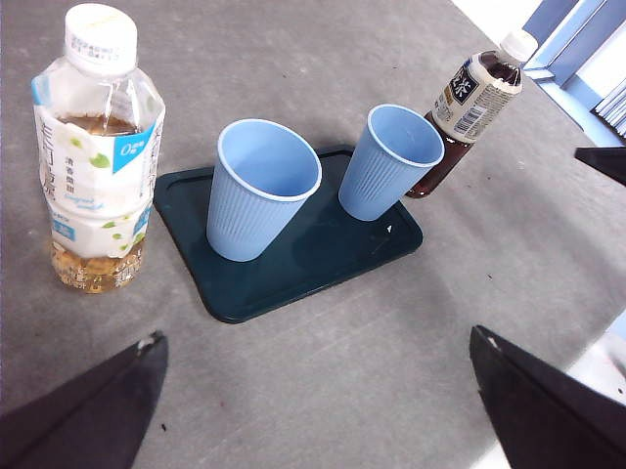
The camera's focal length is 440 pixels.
- How far would my fingertips travel in a straight line to get to the label seen at x=474, y=97?
[A] 23cm
[B] 14cm
[C] 38cm
[D] 8cm
- C
- pointing at the bottle seen at x=99, y=106: required horizontal and vertical move
[A] right: 11cm and down: 5cm
[B] left: 11cm and up: 5cm
[C] right: 11cm and up: 5cm
[D] left: 11cm and down: 5cm
- B
- sideways offset the blue cup seen at x=385, y=175 vs gripper
[A] right: 6cm
[B] left: 6cm
- A
- What's the along-axis gap between the gripper tips and the bottle seen at x=99, y=106?
[A] 23cm
[B] 12cm
[C] 4cm
[D] 7cm
- B
- How far forward is the blue cup seen at x=385, y=175, measured from the fingertips along where the gripper points?
[A] 64cm
[B] 32cm
- B
